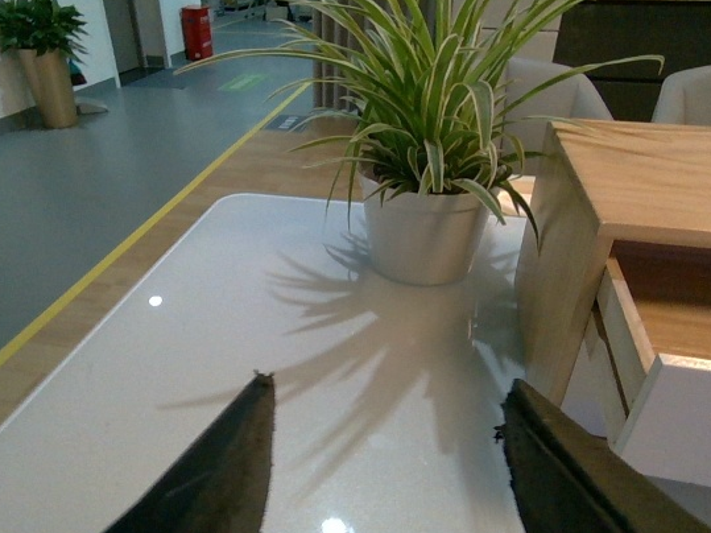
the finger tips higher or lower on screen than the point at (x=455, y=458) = higher
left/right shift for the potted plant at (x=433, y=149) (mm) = 80 right
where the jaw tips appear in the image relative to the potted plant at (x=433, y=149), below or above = below
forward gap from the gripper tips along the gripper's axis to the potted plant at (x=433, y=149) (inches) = 15.8
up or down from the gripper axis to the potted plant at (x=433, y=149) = down
